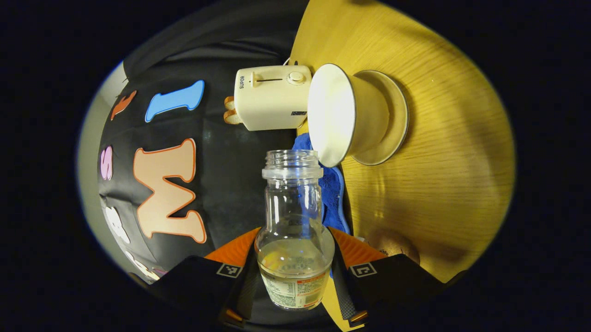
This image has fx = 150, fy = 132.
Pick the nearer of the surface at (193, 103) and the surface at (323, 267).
the surface at (323, 267)

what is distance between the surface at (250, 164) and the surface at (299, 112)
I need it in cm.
25.0 cm

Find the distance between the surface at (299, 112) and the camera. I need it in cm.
26.1 cm

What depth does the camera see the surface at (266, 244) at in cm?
9.1 cm

